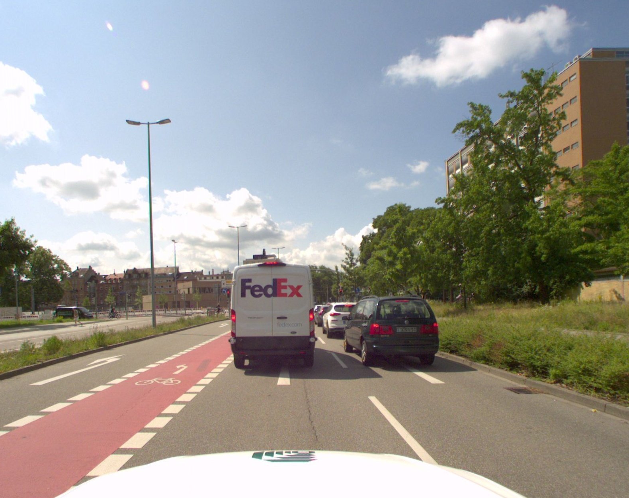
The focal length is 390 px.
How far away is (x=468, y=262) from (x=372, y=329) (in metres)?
22.7

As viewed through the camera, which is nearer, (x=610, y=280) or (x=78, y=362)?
(x=78, y=362)

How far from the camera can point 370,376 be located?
817 cm

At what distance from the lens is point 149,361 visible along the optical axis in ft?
33.0

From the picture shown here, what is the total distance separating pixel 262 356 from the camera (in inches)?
370

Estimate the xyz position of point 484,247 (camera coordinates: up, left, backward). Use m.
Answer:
(-0.06, -11.40, -27.83)

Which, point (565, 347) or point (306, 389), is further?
point (565, 347)

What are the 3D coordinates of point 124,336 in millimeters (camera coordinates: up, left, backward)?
(-3737, 8335, -15817)

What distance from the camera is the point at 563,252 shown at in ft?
82.8

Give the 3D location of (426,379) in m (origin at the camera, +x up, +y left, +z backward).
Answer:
(-2.59, -2.22, -7.72)

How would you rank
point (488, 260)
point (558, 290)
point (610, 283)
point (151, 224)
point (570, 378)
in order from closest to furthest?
1. point (570, 378)
2. point (151, 224)
3. point (488, 260)
4. point (610, 283)
5. point (558, 290)

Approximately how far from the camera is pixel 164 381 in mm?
7414

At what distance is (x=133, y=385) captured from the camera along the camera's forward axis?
7023 millimetres

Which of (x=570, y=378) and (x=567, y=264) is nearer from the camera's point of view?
(x=570, y=378)

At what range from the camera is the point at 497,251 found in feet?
87.9

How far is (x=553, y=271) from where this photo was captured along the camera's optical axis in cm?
2501

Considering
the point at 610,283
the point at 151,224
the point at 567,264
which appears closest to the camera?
the point at 151,224

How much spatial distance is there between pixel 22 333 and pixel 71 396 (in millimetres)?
27129

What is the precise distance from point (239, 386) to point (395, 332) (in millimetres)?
3924

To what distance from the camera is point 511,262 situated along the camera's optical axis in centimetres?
2586

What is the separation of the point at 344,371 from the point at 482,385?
2852mm

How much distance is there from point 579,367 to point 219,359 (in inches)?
327

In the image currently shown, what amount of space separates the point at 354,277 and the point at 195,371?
79.2 feet
